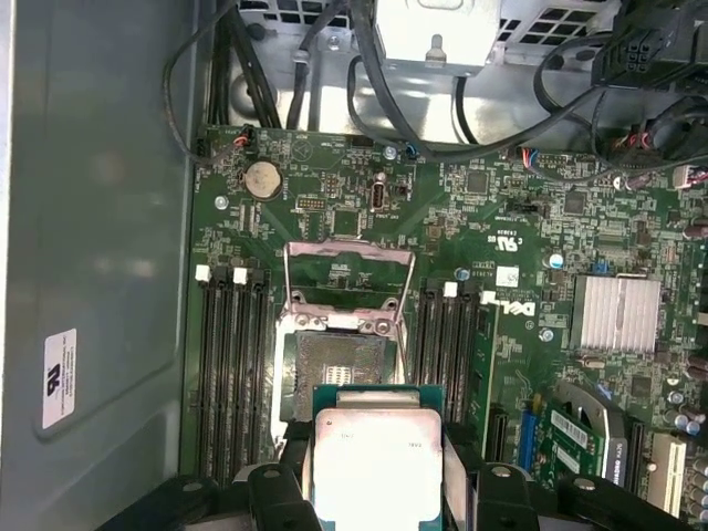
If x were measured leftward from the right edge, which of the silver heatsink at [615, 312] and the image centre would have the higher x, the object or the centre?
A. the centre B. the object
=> A. the centre
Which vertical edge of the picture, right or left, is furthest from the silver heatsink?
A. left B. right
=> A. left
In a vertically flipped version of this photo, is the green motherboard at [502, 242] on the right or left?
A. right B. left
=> A. right
